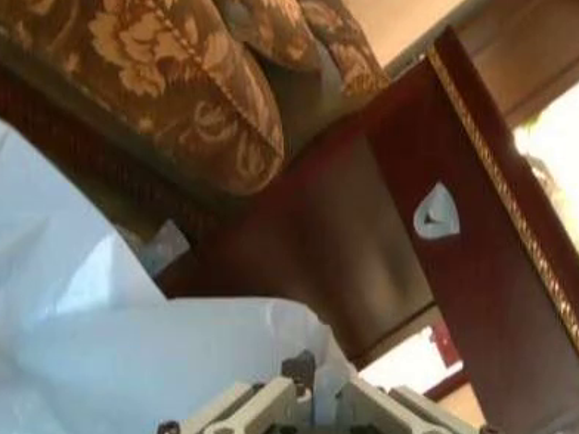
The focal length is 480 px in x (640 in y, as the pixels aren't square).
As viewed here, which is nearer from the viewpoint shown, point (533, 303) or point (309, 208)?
point (533, 303)

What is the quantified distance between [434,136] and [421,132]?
2.0cm

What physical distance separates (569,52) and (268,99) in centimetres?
248.9

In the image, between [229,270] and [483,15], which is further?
[483,15]

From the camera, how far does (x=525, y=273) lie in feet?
1.932

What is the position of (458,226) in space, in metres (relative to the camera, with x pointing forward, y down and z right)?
(0.639, 0.009, 0.225)

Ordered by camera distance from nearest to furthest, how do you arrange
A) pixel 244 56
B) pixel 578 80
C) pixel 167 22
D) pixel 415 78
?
pixel 415 78 → pixel 167 22 → pixel 244 56 → pixel 578 80

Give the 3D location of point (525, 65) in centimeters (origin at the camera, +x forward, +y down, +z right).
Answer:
(283.0, -67.4, 139.4)

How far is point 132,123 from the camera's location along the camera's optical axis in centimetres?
91.4

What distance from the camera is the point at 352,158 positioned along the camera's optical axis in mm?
738

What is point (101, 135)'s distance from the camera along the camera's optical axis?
1053 millimetres

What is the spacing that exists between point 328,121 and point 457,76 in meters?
0.692

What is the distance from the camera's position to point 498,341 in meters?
0.589

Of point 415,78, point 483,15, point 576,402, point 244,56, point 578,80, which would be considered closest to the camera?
point 576,402

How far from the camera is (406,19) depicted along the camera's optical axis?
2.716 m

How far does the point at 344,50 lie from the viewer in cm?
143.4

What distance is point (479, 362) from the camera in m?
0.596

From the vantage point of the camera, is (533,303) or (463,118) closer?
(533,303)

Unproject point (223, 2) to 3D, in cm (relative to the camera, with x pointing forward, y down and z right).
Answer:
(117.7, -39.7, -16.1)

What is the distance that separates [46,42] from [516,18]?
2.460 meters

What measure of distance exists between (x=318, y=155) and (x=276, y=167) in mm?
542

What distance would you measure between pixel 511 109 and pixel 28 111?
2840 millimetres

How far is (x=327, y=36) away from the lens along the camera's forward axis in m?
1.443
